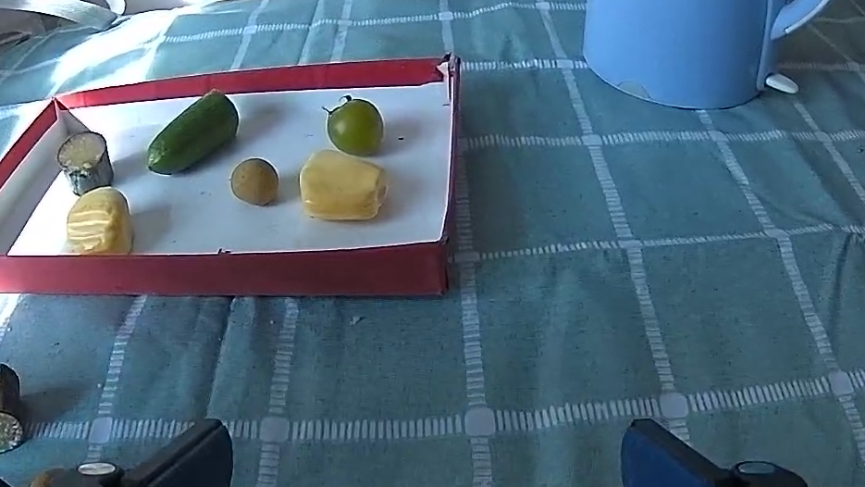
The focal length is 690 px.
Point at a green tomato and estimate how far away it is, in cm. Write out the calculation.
Pixel: (353, 124)
Opposite edges: (327, 124), (383, 128)
Span in pixels = √((383 - 327)² + (128 - 124)²) = 56 px
Actual span ≈ 3.5 cm
Distance = focal length × actual span / span in pixels = 690 × 3.5 / 56 = 43.1 cm
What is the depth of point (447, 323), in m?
0.34
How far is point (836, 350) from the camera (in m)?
0.30
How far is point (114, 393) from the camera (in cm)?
31.2
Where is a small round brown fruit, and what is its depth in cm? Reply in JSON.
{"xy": [256, 183], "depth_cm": 39.4}
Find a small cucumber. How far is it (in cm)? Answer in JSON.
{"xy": [210, 120], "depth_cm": 43.1}
